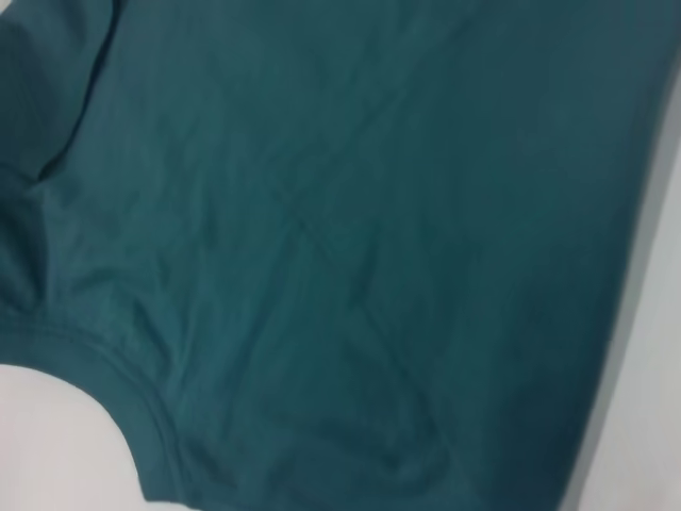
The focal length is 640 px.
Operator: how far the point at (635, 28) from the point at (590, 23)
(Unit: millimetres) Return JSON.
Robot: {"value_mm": 17}
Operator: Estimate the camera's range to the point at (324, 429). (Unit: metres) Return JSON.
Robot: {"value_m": 0.258}
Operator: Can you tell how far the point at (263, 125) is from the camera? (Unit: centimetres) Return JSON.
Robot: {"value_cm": 32.3}
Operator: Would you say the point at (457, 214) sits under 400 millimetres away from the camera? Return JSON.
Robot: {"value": true}
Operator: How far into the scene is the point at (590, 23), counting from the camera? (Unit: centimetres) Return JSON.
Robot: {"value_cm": 24.1}
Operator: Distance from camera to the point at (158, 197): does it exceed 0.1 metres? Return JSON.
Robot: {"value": true}
